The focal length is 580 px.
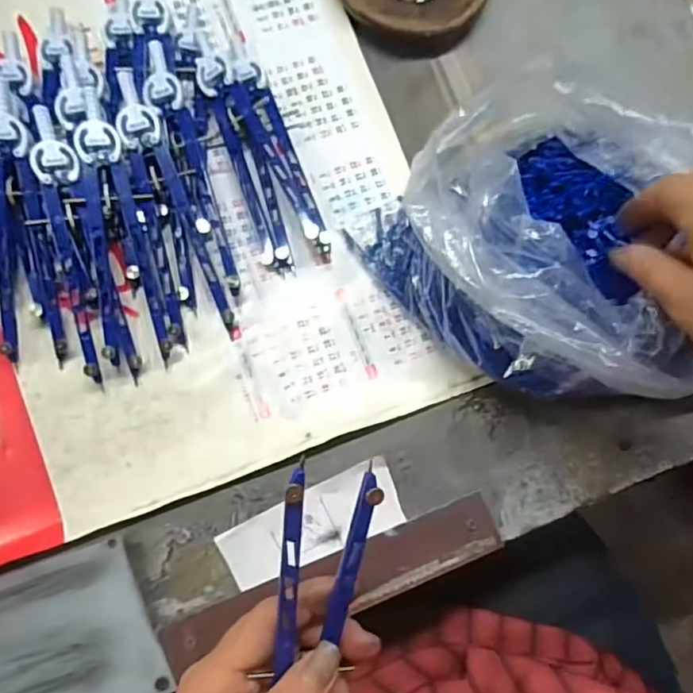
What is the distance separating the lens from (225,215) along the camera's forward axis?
392 mm

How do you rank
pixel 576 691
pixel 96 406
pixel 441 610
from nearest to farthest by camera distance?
pixel 576 691
pixel 96 406
pixel 441 610

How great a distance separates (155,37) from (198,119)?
0.05 m

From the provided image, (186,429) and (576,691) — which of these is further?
(186,429)

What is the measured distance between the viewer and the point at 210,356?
366mm

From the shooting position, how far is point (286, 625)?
0.23 m

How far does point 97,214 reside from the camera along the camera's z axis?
14.14 inches

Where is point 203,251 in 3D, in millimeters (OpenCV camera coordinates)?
(-87, -56, 376)

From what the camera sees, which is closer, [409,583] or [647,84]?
[409,583]

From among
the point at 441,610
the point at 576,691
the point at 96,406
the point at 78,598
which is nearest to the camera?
the point at 576,691

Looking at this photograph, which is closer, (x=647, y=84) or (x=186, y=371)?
(x=186, y=371)

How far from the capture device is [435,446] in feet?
1.16

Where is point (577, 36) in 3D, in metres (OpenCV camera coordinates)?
(0.169, -0.220, 0.434)

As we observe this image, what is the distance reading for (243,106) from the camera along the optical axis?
0.39 m

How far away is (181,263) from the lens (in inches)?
14.71

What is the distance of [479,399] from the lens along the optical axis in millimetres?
362

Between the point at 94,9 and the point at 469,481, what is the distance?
0.40m

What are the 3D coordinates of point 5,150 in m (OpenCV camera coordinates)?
(-0.190, -0.107, 0.360)

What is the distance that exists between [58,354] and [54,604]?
14.5 cm

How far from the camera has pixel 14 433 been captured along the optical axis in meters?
0.35

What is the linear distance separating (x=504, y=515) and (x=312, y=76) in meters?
0.32

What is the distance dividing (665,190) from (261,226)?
0.23 m

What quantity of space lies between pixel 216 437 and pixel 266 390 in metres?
0.04
